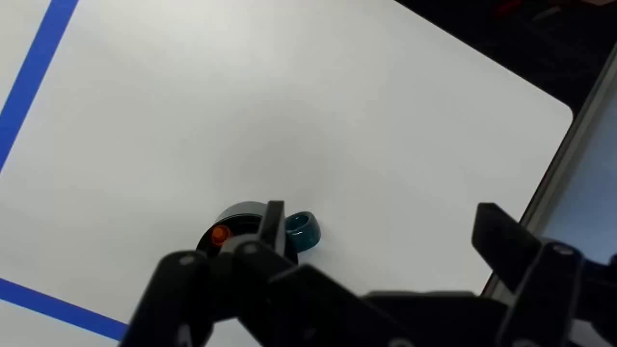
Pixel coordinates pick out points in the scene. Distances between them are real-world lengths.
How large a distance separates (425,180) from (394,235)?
0.270 ft

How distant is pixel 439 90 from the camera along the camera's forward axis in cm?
44.0

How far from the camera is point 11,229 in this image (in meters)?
0.404

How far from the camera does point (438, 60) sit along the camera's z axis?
435 mm

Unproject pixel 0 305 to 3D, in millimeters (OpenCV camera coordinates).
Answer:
(-362, 153, 414)

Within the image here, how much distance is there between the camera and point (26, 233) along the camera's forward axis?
40.7 cm

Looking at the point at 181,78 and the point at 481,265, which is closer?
the point at 181,78

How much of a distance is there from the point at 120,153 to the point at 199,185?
0.096 meters

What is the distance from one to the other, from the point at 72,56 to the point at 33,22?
0.049 meters

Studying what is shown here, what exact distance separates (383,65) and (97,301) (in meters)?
0.448

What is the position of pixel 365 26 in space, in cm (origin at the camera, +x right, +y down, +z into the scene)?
(6.5, -17.6, 41.9)

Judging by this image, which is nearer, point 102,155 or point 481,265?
point 102,155

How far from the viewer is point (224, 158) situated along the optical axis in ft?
1.381

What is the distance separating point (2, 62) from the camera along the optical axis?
14.97 inches

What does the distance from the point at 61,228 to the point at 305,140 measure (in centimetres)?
30.1

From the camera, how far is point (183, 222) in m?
0.426

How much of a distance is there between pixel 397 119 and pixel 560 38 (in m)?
1.389

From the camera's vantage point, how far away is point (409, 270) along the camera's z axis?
1.541ft

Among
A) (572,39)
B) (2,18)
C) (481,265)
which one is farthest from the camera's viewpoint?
(572,39)

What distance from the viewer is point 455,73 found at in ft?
1.442

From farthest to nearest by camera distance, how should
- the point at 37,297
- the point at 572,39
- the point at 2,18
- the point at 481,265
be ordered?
the point at 572,39, the point at 481,265, the point at 37,297, the point at 2,18

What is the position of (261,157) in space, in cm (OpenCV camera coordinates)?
(-5.9, -2.1, 42.6)

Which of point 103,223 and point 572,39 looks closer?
point 103,223
